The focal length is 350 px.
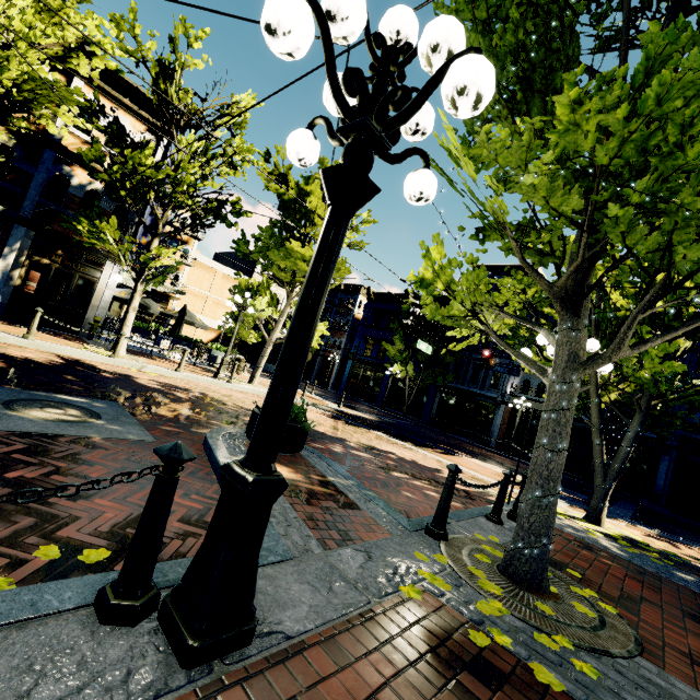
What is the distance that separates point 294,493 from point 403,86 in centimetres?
404

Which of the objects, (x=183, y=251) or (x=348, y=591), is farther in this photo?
(x=183, y=251)

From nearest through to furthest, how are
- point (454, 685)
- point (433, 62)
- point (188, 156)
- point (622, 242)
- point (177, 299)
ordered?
point (433, 62) → point (454, 685) → point (622, 242) → point (188, 156) → point (177, 299)

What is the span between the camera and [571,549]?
5.52m

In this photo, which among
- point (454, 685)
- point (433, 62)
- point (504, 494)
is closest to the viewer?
point (433, 62)

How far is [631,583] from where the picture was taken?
4770 mm

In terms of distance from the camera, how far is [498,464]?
1579 centimetres

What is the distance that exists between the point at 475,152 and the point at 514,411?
2492 centimetres

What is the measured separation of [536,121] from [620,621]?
4.95 m

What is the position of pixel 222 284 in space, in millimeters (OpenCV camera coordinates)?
(-13482, -6885, 37031)

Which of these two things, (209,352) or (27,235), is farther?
(209,352)

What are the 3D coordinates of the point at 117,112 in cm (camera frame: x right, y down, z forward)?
(-887, -907, 1335)

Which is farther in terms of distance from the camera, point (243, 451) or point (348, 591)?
point (243, 451)

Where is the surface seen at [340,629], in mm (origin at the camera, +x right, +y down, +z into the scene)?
(-58, 1751, 2193)

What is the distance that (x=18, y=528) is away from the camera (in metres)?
2.37

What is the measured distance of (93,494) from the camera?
307 centimetres

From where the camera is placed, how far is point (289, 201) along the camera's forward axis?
14.2m

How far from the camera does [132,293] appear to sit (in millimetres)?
11977

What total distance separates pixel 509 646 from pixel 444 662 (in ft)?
2.03

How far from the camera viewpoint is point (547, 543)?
142 inches

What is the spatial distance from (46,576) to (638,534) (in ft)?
37.2

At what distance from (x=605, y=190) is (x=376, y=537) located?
148 inches

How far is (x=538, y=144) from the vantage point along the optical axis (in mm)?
3475
